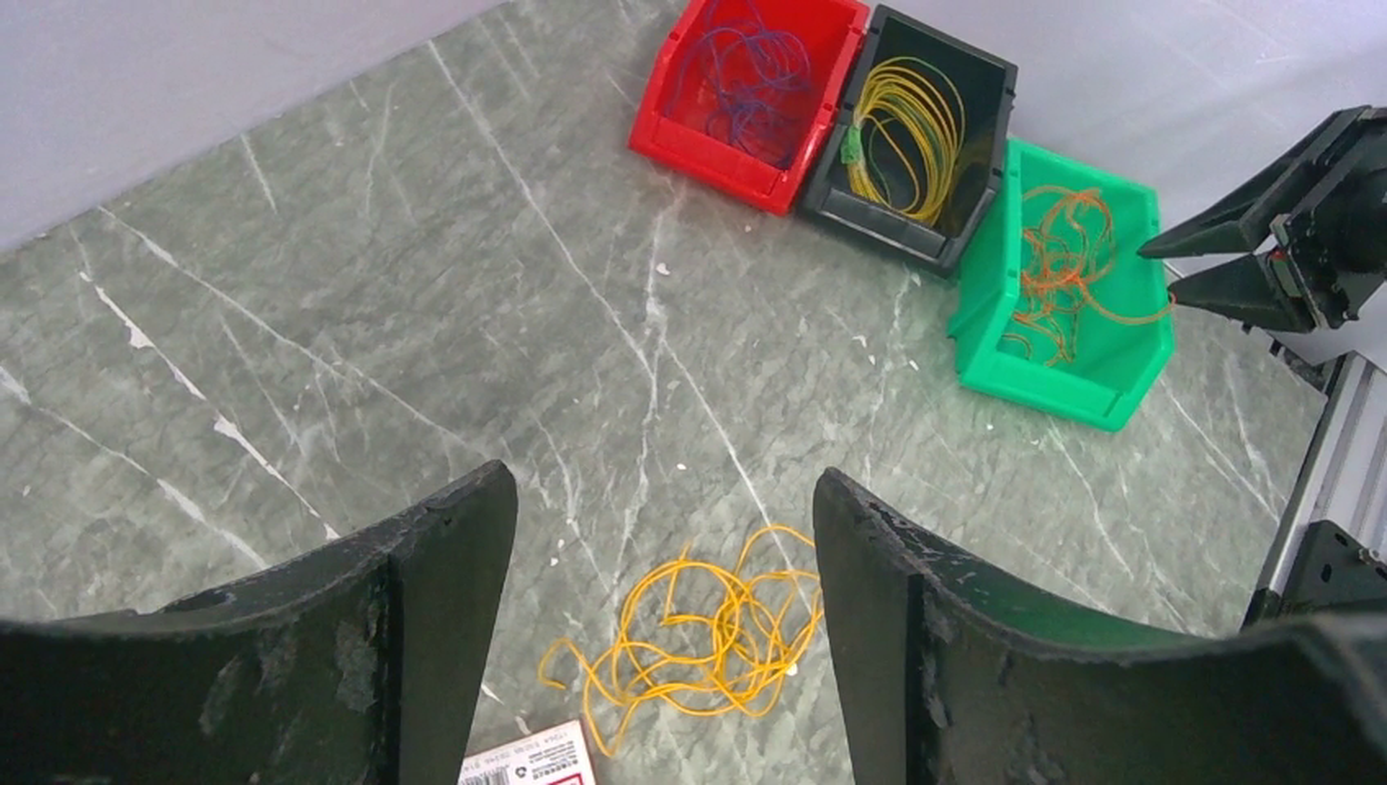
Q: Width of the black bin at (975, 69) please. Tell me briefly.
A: Somewhere near 123 mm.
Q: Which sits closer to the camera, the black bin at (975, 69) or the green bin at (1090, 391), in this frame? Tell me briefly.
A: the green bin
